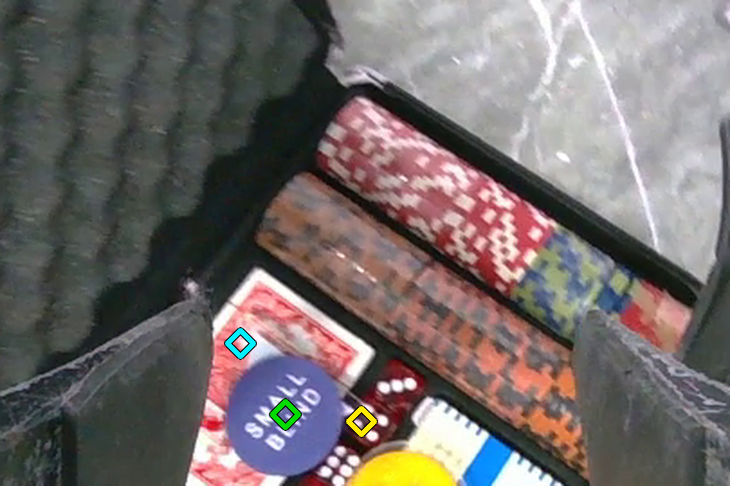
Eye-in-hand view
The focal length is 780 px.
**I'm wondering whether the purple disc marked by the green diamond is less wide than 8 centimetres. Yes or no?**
Yes.

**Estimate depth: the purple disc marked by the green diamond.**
~31.3 centimetres.

